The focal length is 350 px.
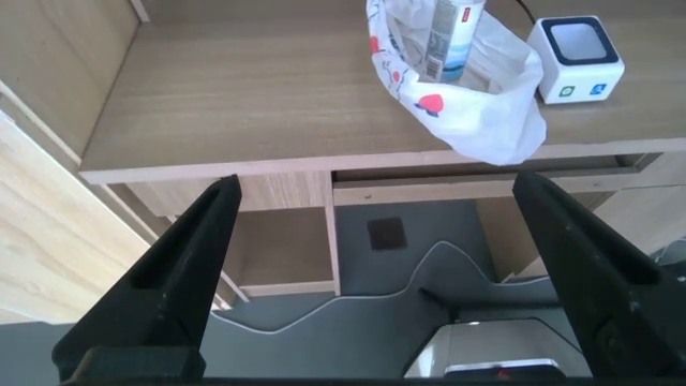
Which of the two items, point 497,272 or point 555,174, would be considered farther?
point 497,272

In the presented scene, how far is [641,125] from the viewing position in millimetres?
474

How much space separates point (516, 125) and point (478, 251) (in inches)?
30.52

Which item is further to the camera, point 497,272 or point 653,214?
point 497,272

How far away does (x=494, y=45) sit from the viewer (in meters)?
0.52

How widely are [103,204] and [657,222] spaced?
3.259 feet

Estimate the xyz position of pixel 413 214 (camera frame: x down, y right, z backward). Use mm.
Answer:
(41, 228, -1162)

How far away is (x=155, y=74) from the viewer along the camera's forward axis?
522mm

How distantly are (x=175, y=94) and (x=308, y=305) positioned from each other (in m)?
0.70

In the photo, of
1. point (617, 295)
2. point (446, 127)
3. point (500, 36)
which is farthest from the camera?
point (500, 36)

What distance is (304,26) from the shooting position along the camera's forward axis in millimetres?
587

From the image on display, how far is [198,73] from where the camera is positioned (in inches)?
20.54

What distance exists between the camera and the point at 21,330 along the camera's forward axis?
100.5cm

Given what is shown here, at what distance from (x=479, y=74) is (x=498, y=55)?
0.127 ft

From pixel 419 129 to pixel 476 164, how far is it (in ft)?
0.42

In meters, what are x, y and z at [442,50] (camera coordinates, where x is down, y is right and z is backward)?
(-0.178, 0.116, -0.417)

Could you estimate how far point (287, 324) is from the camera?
99.6 cm

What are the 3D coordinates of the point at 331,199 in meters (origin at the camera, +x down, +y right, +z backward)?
(-0.003, -0.017, -0.548)

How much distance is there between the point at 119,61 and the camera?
0.53 m

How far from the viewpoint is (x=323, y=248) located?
3.232ft

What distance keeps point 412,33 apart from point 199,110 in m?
0.35

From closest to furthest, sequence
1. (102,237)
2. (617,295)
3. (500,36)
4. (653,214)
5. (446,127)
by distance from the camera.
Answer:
1. (617,295)
2. (446,127)
3. (500,36)
4. (102,237)
5. (653,214)

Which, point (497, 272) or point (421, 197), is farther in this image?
point (497, 272)
